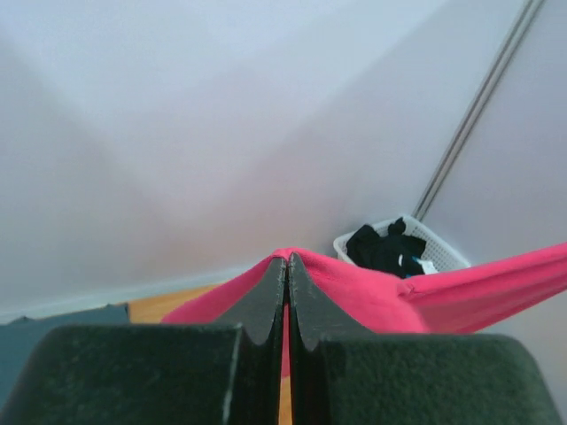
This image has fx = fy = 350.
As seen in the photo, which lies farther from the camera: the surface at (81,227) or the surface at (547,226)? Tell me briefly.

The surface at (547,226), I'd say.

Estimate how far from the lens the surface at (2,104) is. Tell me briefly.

Depth: 47.8cm.

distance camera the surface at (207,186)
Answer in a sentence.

It's roughly 71.3cm from the lens.

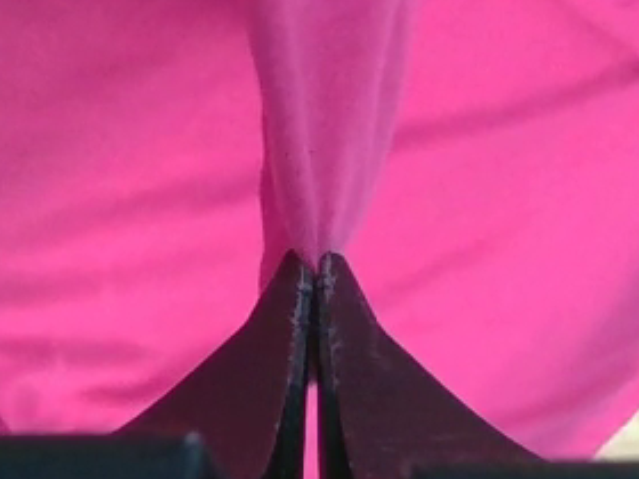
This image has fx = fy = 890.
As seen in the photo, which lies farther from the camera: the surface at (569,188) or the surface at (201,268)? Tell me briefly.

The surface at (569,188), I'd say.

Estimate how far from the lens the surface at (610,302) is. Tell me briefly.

Depth: 46.8cm.

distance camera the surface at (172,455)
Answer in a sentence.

It's roughly 3.5cm from the lens.

